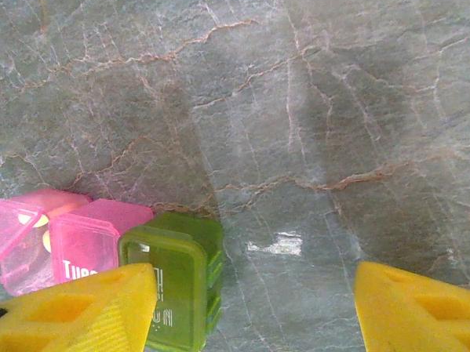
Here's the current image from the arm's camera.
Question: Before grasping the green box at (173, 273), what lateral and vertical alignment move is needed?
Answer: Left: 25 mm, up: 2 mm.

